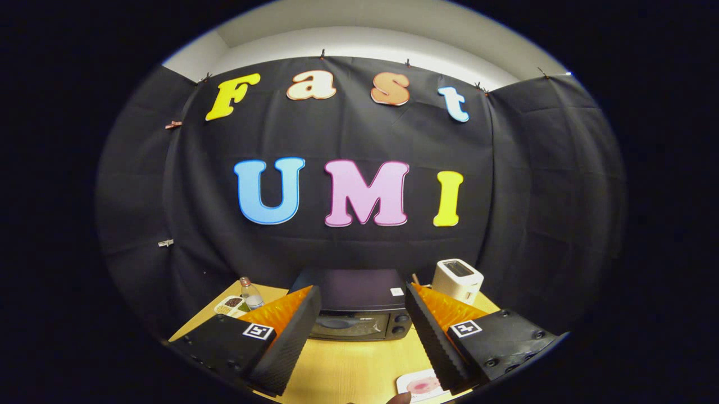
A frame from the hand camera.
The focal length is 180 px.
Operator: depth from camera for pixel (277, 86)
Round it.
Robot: 56 centimeters
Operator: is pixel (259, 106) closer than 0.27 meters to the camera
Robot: No
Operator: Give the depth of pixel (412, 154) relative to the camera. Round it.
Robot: 67 centimeters
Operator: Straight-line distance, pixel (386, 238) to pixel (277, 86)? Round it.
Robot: 90 centimeters
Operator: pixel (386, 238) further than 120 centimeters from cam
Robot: No
